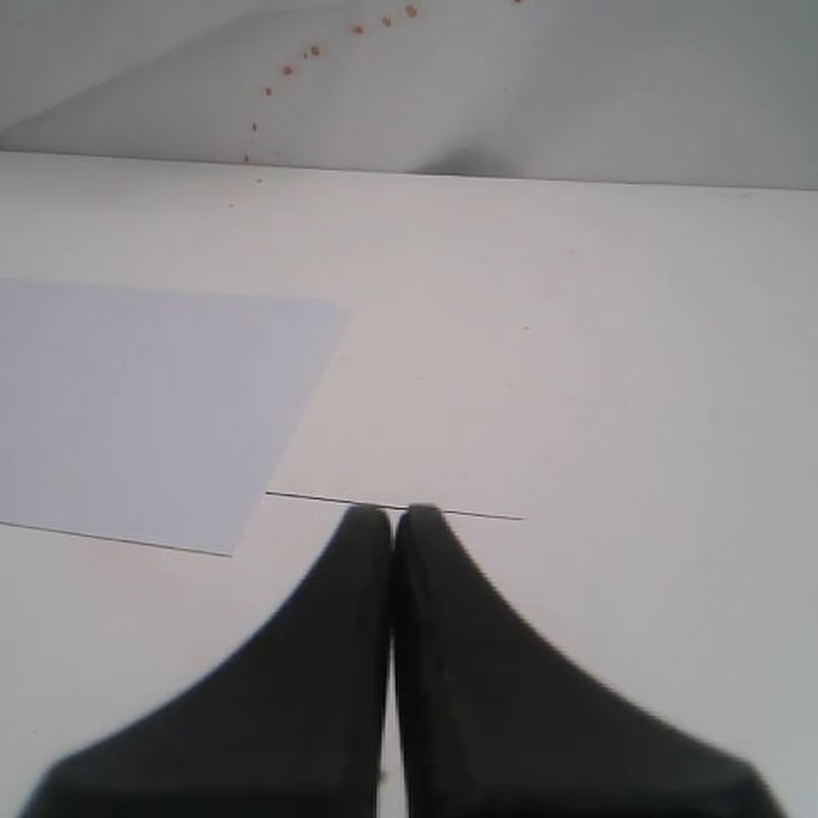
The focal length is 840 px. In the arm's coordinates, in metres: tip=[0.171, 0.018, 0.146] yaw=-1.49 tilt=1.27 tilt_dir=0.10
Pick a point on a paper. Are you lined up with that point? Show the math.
Paper: at (115, 413)
Going straight down, the gripper lands: below the picture
Error right in the picture ≈ -0.143 m
Error up in the picture ≈ 0.257 m
Picture right, in the arm's axes = (cos(yaw), sin(yaw)) = (cos(-1.49), sin(-1.49)) = (0.081, -0.997)
Picture up, in the arm's axes = (-sin(yaw), cos(yaw)) = (0.997, 0.081)
Move = error right × picture right + error up × picture up = -0.143 × (0.081, -0.997) + 0.257 × (0.997, 0.081) = (0.245, 0.163) m
Goal = tip + move = (0.171, 0.018) + (0.245, 0.163) = (0.416, 0.181) m
Length of the move = √(0.245² + 0.163²) = 0.294 m
Lined up (within 0.02 m)? 0.294 ≥ 0.02, so no
